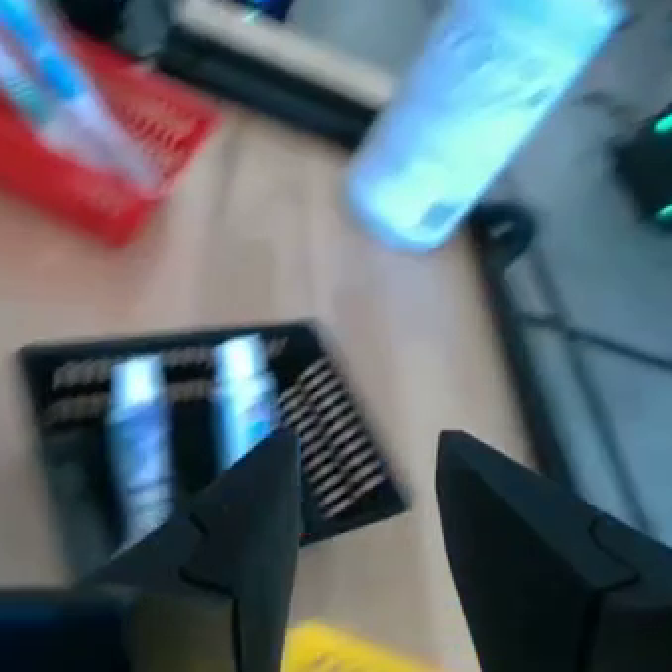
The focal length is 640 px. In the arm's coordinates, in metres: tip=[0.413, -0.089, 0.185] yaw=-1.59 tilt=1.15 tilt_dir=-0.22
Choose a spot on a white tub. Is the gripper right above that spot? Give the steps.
White tub: pixel (478, 92)
Where the gripper would land: below the image
Offset right in the image ≈ 0.136 m
Offset up in the image ≈ 0.366 m
Image right, in the arm's axes = (cos(yaw), sin(yaw)) = (cos(-1.59), sin(-1.59)) = (-0.019, -1.000)
Image up, in the arm's axes = (-sin(yaw), cos(yaw)) = (1.000, -0.019)
Move = offset right · image right + offset up · image up = 0.136 · (-0.019, -1.000) + 0.366 · (1.000, -0.019) = (0.363, -0.143) m
New position = tip + move = (0.413, -0.089) + (0.363, -0.143) = (0.776, -0.232) m
Distance to move = √(0.363² + (-0.143)²) = 0.390 m
Lined up (within 0.02 m)? 0.390 ≥ 0.02, so no
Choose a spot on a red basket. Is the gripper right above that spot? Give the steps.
Red basket: pixel (12, 165)
Where the gripper would land: below the image
Offset right in the image ≈ -0.123 m
Offset up in the image ≈ 0.259 m
Image right, in the arm's axes = (cos(yaw), sin(yaw)) = (cos(-1.59), sin(-1.59)) = (-0.019, -1.000)
Image up, in the arm's axes = (-sin(yaw), cos(yaw)) = (1.000, -0.019)
Move = offset right · image right + offset up · image up = -0.123 · (-0.019, -1.000) + 0.259 · (1.000, -0.019) = (0.261, 0.118) m
New position = tip + move = (0.413, -0.089) + (0.261, 0.118) = (0.674, 0.029) m
Distance to move = √(0.261² + 0.118²) = 0.286 m
Lined up (within 0.02 m)? 0.286 ≥ 0.02, so no
